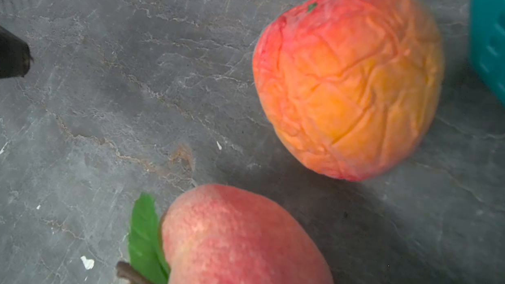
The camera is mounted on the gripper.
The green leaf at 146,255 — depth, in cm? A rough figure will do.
9 cm

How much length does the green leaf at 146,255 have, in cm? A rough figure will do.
3 cm

